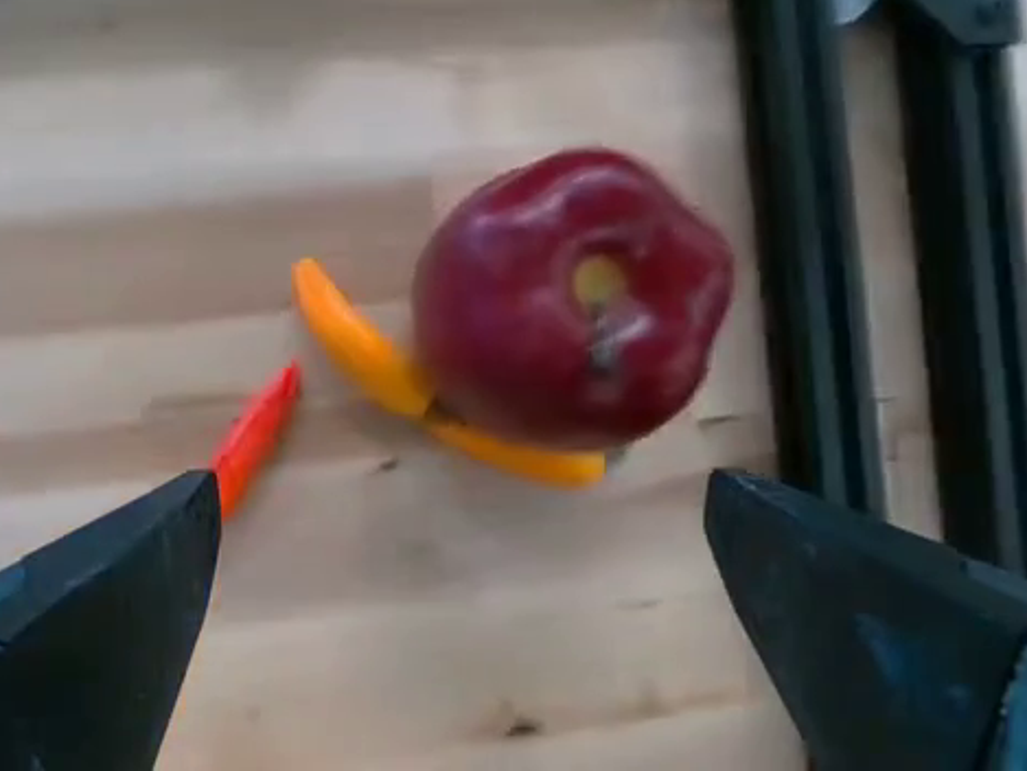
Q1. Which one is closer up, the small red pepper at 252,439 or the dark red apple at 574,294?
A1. The dark red apple.

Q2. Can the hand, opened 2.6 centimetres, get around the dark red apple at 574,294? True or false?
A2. False.

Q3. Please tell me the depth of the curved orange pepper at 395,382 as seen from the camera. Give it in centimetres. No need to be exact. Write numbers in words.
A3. Twenty centimetres.

